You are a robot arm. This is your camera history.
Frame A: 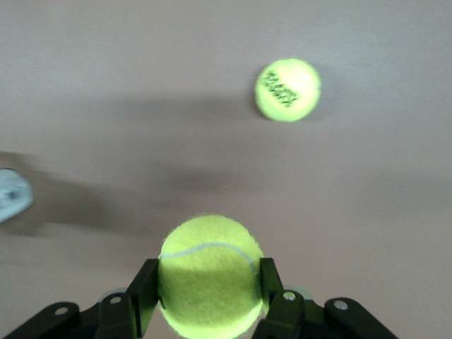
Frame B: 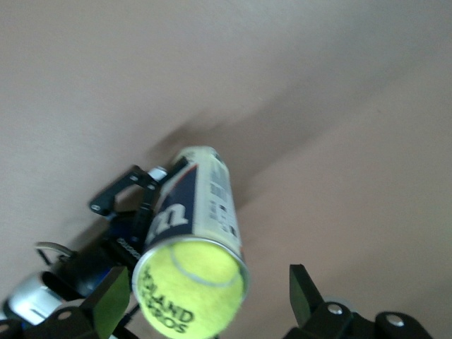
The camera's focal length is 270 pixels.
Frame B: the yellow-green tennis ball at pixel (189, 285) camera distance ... 16.8 centimeters
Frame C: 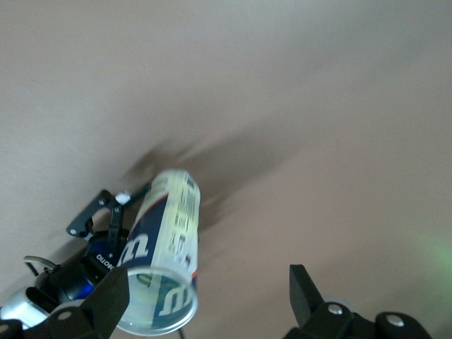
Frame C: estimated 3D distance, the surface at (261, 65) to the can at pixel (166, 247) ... 25.0 centimeters
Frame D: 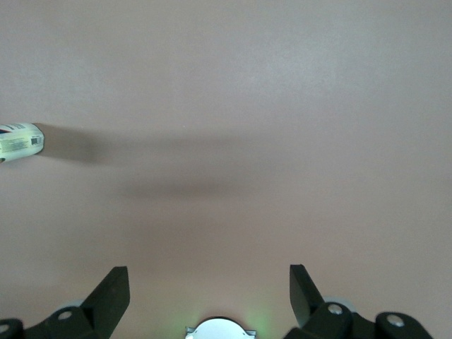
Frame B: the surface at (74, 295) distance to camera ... 22.3 centimeters
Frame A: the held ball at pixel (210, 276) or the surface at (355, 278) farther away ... the surface at (355, 278)
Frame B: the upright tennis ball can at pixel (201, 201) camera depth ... 20.4 centimeters
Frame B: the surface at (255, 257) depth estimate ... 43.3 centimeters
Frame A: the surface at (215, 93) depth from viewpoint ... 34.7 centimeters
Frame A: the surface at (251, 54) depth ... 32.8 centimeters
